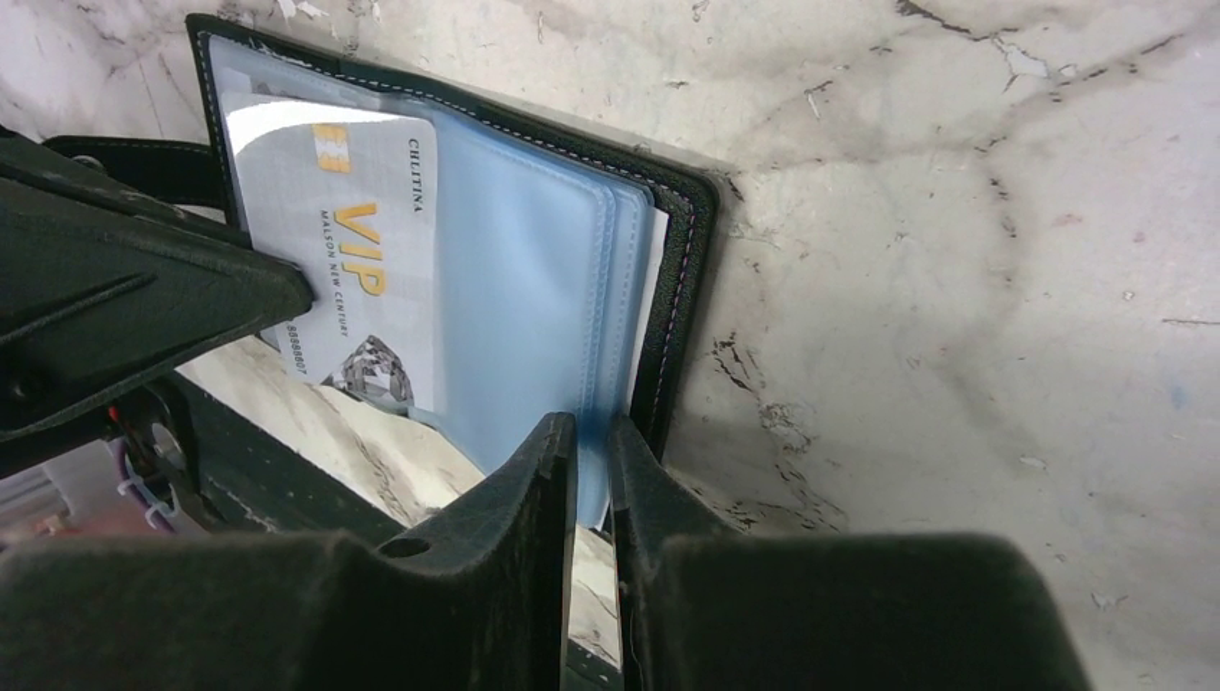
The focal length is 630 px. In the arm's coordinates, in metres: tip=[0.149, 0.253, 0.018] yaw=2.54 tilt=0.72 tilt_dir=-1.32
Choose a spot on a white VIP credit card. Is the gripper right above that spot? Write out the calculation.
White VIP credit card: pixel (333, 164)
Where the gripper would land: (610, 414)
Error right in the image: about -0.071 m
Error up in the image: about 0.058 m
Image right, in the arm's axes = (cos(yaw), sin(yaw)) = (cos(2.54), sin(2.54)) = (-0.824, 0.566)
Image up, in the arm's axes = (-sin(yaw), cos(yaw)) = (-0.566, -0.824)
Move = error right * image right + error up * image up = -0.071 * (-0.824, 0.566) + 0.058 * (-0.566, -0.824) = (0.026, -0.088) m
Goal = tip + move = (0.149, 0.253) + (0.026, -0.088) = (0.175, 0.165) m
Length of the move = sqrt(0.026^2 + (-0.088)^2) = 0.092 m
Lined up (within 0.02 m)? 0.092 >= 0.02, so no
